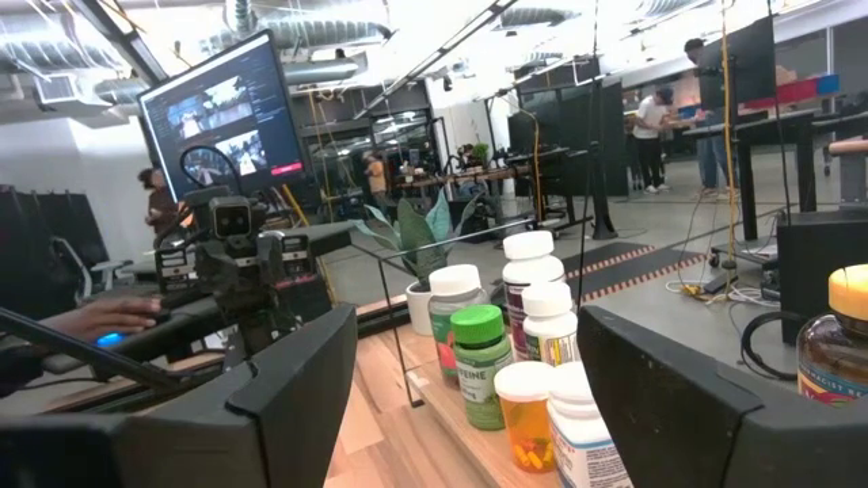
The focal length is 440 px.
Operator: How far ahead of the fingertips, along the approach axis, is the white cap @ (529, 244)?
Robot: 32.6 cm.
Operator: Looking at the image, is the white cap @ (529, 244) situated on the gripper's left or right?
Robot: Right.
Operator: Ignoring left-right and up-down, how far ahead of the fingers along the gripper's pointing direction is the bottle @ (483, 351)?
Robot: 20.5 cm.
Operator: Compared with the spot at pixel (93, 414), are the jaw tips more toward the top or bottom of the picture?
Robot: Top.
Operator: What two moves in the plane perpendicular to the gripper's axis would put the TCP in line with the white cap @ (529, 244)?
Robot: 8.9 cm right; 10.0 cm down.
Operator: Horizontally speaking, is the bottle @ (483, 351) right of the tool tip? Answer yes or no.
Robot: Yes.
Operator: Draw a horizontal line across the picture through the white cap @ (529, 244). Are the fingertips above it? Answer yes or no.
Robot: No.
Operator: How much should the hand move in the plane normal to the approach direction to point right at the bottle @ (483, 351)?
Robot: 3.1 cm right; 14.7 cm down.
